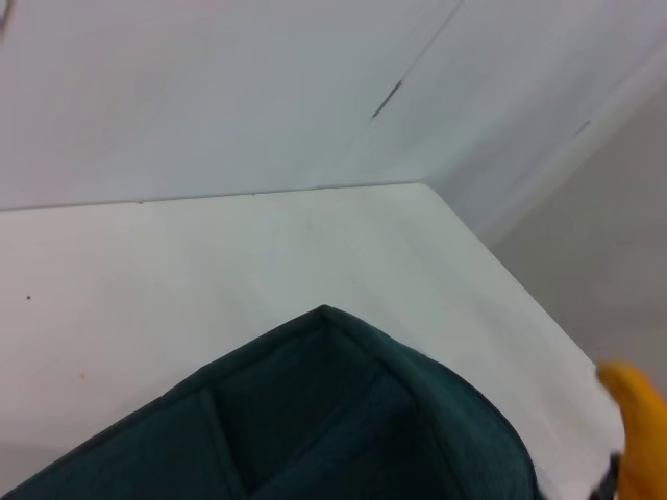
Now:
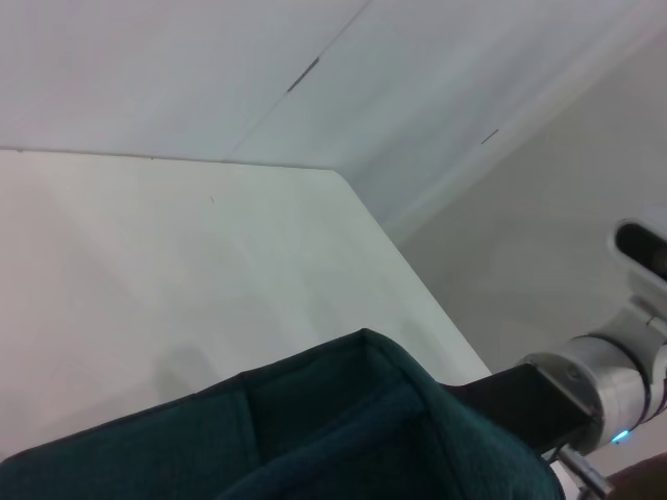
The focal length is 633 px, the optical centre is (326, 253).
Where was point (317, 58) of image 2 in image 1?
[400, 81]
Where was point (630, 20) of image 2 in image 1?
out of view
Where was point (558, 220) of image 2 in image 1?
[662, 208]
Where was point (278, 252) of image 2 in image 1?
[377, 270]
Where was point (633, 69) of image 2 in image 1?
out of view
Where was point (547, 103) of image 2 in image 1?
[639, 89]
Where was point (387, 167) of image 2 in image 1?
[475, 173]
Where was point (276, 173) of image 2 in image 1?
[367, 192]
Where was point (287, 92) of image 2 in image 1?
[373, 116]
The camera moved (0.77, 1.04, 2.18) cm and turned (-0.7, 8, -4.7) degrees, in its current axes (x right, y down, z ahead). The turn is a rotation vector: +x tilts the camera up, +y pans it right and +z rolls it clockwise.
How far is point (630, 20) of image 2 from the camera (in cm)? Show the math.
Same point in image 1: out of view, so can't triangulate
Depth ≈ 102.9 cm
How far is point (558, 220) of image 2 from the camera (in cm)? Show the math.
Same point in image 1: (662, 208)
Lens distortion: small
Without the rotation = (662, 208) rotated by (0.7, -8, 4.7) degrees = (559, 226)
Shift in y = 226 − 220 = 6 px, too small to triangulate
Depth ≈ 137.3 cm
